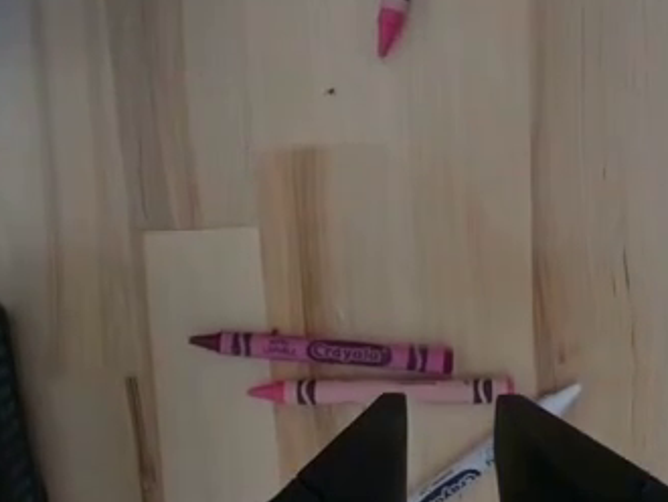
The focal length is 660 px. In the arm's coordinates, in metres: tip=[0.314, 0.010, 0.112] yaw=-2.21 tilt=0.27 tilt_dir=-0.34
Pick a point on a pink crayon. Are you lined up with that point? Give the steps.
Pink crayon: pixel (302, 389)
Spot straight below the gripper: (463, 336)
Error right in the image ≈ -0.055 m
Error up in the image ≈ -0.018 m
Image right, in the arm's axes = (cos(yaw), sin(yaw)) = (cos(-2.21), sin(-2.21)) = (-0.597, -0.803)
Image up, in the arm's axes = (-sin(yaw), cos(yaw)) = (0.803, -0.597)
Move = error right · image right + error up · image up = -0.055 · (-0.597, -0.803) + (-0.018) · (0.803, -0.597) = (0.018, 0.055) m
New position = tip + move = (0.314, 0.010) + (0.018, 0.055) = (0.332, 0.065) m
Distance to move = √(0.018² + 0.055²) = 0.058 m
Lined up (within 0.02 m)? 0.058 ≥ 0.02, so no
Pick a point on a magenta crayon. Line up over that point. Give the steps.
Magenta crayon: pixel (401, 357)
Spot straight below the gripper: (463, 336)
Error right in the image ≈ -0.021 m
Error up in the image ≈ -0.006 m
Image right, in the arm's axes = (cos(yaw), sin(yaw)) = (cos(-2.21), sin(-2.21)) = (-0.597, -0.803)
Image up, in the arm's axes = (-sin(yaw), cos(yaw)) = (0.803, -0.597)
Move = error right · image right + error up · image up = -0.021 · (-0.597, -0.803) + (-0.006) · (0.803, -0.597) = (0.008, 0.020) m
New position = tip + move = (0.314, 0.010) + (0.008, 0.020) = (0.322, 0.030) m
Distance to move = √(0.008² + 0.020²) = 0.022 m
Lined up before the move (within 0.02 m)? 0.022 ≥ 0.02, so no
